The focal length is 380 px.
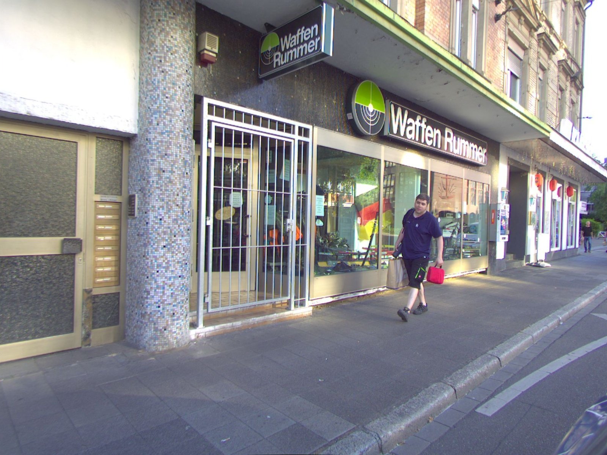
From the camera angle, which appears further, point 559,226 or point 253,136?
point 559,226

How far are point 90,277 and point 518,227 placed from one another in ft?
44.6

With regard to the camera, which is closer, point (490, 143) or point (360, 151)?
point (360, 151)

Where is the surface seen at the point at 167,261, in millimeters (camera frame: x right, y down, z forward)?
(-1408, 342, 3868)

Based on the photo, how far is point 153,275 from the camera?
3858 millimetres

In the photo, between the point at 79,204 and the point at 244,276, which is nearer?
the point at 79,204

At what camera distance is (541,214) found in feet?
47.8

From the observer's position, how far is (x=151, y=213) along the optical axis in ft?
12.6

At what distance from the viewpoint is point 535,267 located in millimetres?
12148

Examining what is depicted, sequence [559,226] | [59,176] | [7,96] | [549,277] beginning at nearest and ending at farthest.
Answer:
[7,96]
[59,176]
[549,277]
[559,226]

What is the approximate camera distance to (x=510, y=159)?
1157cm

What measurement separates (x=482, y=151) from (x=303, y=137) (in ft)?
20.1

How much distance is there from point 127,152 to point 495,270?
10.0 m

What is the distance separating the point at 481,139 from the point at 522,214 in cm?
551

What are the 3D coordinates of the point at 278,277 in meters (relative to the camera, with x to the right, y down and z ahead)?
(-0.39, 0.73, 5.77)

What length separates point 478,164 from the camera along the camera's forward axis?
978cm

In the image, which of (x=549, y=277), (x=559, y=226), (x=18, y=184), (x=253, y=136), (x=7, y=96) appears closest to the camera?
(x=7, y=96)

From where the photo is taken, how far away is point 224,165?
14.5ft

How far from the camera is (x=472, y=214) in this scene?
35.9ft

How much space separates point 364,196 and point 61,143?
18.2ft

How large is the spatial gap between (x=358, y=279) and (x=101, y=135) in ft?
14.0

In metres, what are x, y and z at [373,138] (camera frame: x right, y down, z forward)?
(1.21, -1.49, 6.53)

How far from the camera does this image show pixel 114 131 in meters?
3.96
